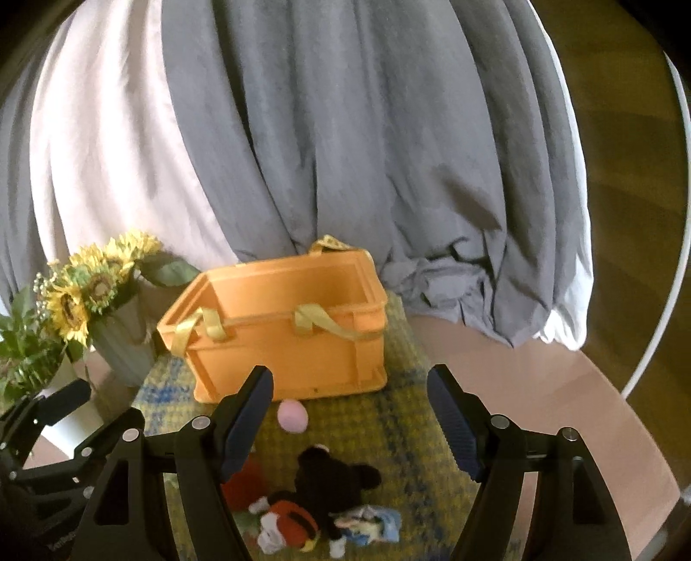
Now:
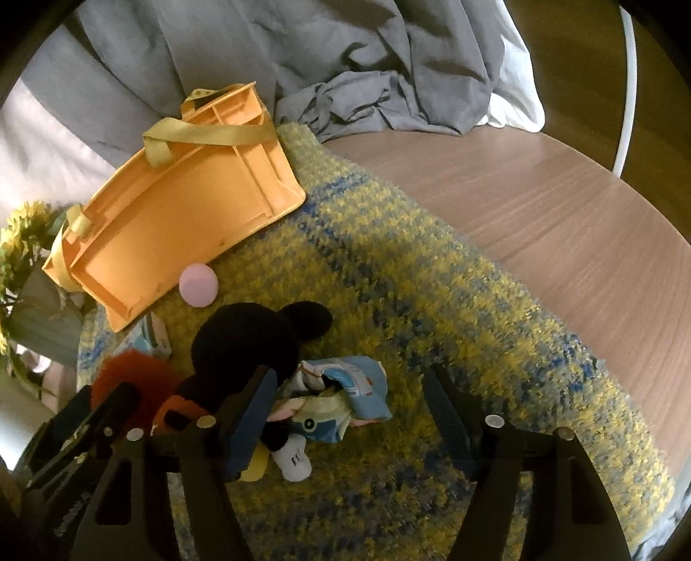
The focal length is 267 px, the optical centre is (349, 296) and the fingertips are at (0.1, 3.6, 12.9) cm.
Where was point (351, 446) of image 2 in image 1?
[367, 550]
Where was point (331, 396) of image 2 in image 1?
[374, 524]
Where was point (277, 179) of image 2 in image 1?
[371, 363]
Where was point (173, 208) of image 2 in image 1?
[290, 353]
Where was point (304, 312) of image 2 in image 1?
[366, 470]
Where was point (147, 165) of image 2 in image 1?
[289, 327]
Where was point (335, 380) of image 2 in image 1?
[380, 518]
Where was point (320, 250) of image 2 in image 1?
[385, 430]
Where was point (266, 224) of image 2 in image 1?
[352, 392]
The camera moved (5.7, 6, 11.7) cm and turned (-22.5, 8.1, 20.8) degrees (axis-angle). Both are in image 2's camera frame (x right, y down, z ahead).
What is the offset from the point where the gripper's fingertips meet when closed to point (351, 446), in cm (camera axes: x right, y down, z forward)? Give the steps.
In image 1: (367, 550)
Lens distortion: too large to triangulate
Depth by eye ≈ 12.7 cm
Right of the camera ≈ 0.1 cm
Down from the camera ≈ 8.1 cm
From the fingertips = (right, down, depth) - fingertips = (0.1, 8.1, 12.7) - (0.1, 3.6, 12.9) = (0.0, 4.5, -0.2) cm
Between the fingers? no
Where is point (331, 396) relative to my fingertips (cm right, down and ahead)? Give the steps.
In image 1: (374, 524)
Lens distortion: too large to triangulate
Depth by eye ≈ 11.2 cm
Right of the camera ≈ -0.8 cm
Down from the camera ≈ 4.4 cm
From the fingertips = (right, down, depth) - fingertips = (-0.8, 4.4, 11.2) - (0.1, 3.6, 12.9) = (-0.9, 0.8, -1.7) cm
Between the fingers? yes
